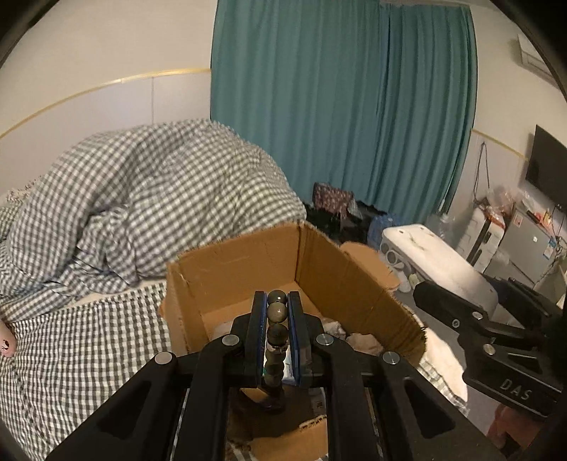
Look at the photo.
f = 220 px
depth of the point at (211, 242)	46.3 centimeters
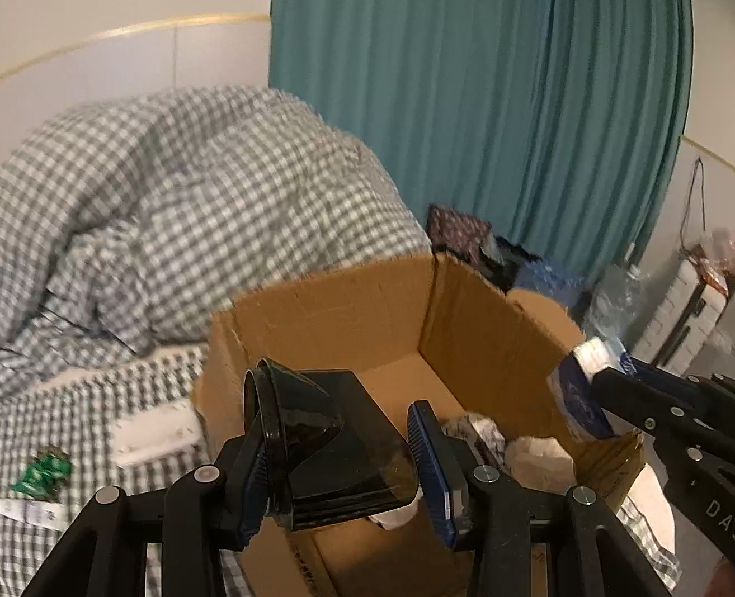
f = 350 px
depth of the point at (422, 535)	25.5 centimeters
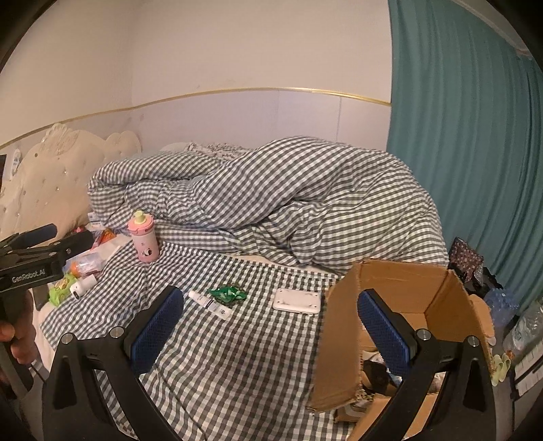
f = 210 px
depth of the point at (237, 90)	117.5 centimeters
